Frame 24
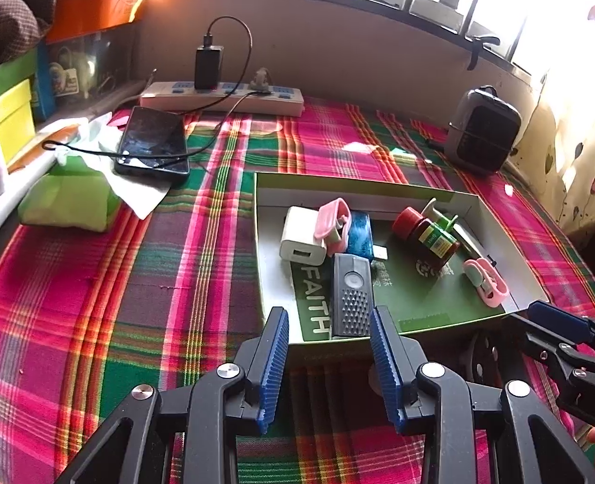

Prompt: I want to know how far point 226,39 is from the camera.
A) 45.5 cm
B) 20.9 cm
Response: A

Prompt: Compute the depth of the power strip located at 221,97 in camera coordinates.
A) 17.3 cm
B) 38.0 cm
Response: B

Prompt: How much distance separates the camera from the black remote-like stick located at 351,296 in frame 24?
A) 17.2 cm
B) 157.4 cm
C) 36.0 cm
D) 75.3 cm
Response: A

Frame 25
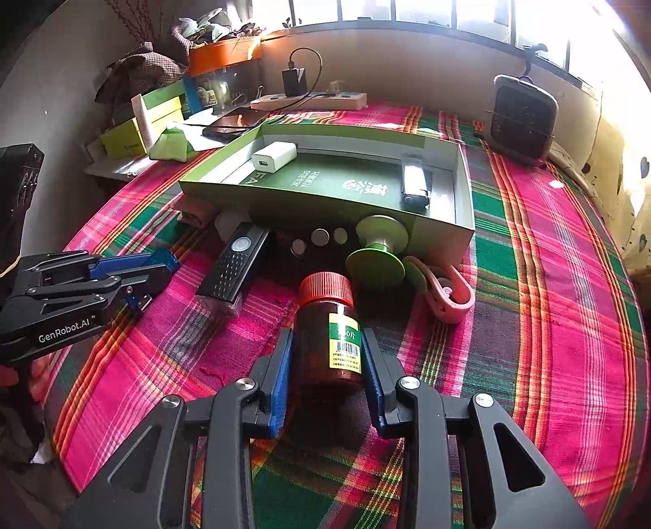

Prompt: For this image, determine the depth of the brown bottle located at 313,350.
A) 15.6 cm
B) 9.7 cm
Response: B

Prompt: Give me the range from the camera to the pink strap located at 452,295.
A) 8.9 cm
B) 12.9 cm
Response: B

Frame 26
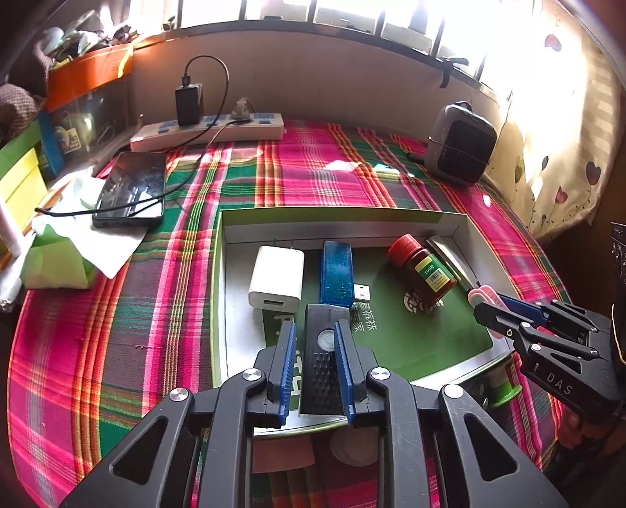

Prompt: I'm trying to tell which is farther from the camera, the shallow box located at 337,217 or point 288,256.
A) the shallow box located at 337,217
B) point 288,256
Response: A

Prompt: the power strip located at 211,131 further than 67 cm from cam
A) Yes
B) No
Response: B

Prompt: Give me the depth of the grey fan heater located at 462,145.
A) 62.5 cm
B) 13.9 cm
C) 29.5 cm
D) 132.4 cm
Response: C

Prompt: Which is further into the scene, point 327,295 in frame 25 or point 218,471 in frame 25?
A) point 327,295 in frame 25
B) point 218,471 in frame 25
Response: A

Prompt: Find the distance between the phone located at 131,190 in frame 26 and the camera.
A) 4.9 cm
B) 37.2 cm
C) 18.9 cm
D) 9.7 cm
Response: C

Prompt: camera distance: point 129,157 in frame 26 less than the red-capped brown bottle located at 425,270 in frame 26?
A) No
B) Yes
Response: A

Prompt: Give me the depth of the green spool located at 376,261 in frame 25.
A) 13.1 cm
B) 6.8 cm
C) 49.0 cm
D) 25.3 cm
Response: A

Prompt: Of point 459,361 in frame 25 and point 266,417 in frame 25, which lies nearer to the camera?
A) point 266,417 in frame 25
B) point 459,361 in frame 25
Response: A

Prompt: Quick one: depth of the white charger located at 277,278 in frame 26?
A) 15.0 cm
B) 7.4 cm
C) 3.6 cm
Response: A

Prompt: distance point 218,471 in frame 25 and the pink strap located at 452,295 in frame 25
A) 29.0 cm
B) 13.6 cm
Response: B

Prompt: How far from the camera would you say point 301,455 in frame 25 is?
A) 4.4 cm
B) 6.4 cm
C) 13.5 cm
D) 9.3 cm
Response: D

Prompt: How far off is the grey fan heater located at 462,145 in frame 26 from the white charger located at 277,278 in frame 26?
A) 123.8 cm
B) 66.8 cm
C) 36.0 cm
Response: C

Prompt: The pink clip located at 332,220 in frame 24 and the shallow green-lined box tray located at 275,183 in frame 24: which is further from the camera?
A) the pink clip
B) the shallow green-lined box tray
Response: B

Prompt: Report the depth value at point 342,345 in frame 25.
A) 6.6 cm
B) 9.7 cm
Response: B

